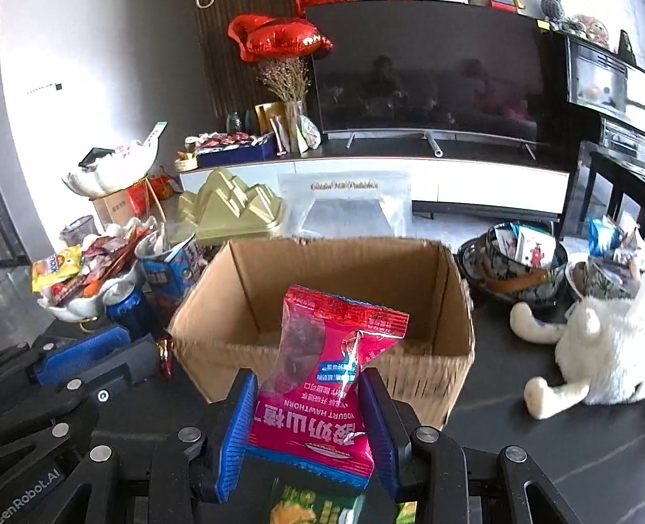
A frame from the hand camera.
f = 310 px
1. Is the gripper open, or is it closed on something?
The gripper is closed on a snack packet.
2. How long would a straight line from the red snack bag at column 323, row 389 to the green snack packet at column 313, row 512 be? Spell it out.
Two hundred four millimetres.
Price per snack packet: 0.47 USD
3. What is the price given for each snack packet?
The price given is 0.47 USD per snack packet.
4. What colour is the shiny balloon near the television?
The shiny balloon is red.
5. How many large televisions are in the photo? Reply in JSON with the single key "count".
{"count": 1}
